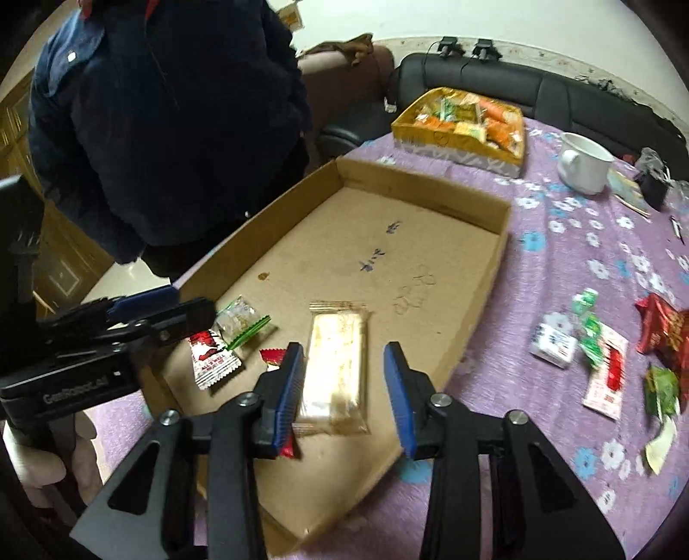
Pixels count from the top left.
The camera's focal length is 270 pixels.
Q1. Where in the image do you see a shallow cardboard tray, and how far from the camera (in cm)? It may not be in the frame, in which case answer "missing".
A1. <495, 259>, 16.5 cm

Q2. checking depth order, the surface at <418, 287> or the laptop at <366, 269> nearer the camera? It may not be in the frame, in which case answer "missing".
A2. missing

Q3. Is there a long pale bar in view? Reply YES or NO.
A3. YES.

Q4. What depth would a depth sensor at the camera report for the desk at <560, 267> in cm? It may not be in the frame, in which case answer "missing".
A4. 17.5

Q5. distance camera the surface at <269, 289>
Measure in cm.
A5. 22.5

